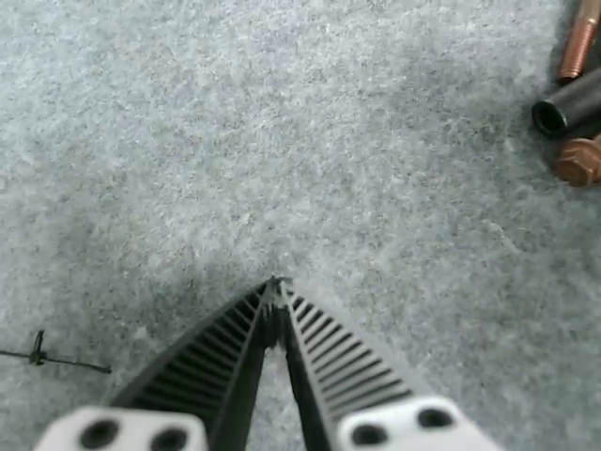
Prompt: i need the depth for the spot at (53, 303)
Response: 18.4cm

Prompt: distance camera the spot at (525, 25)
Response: 19.6cm

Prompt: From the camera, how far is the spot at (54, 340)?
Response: 17.8cm

